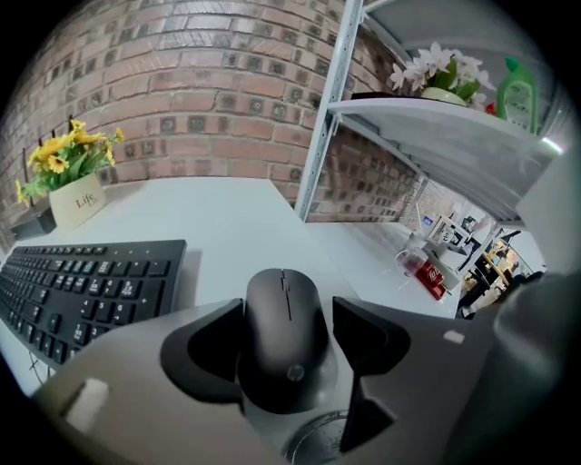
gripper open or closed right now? The gripper is open, with its fingers spread apart.
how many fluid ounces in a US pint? 16 fluid ounces
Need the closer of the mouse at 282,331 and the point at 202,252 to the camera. the mouse at 282,331
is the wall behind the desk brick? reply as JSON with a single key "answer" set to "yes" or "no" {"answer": "yes"}
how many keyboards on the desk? just one
